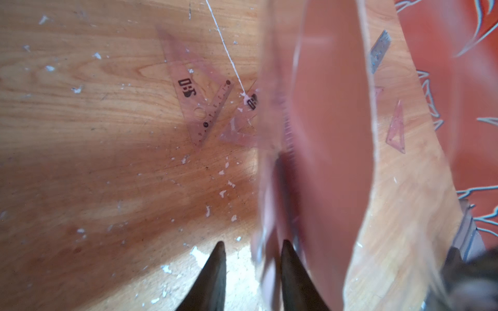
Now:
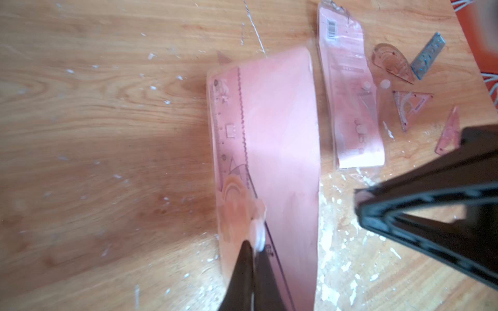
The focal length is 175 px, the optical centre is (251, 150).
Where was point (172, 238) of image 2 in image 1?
[93, 286]
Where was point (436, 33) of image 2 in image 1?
[384, 31]
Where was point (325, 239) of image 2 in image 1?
hidden
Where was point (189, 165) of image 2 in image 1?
[118, 179]
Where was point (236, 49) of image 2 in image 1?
[182, 24]
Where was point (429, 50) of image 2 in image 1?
[380, 46]
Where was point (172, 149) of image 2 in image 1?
[88, 159]
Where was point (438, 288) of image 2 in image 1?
[390, 268]
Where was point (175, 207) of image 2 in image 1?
[97, 240]
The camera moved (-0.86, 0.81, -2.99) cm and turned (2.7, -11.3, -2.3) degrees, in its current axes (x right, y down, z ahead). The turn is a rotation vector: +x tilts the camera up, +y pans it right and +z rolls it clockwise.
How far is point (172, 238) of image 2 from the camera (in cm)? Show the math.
Match in image 1: (93, 286)
Lens distortion: small, but non-square pixels can throw off triangulation
Estimated depth: about 14.7 cm
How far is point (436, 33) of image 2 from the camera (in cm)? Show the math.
Match in image 1: (384, 31)
Lens distortion: small, but non-square pixels can throw off triangulation
Estimated depth: about 37.0 cm
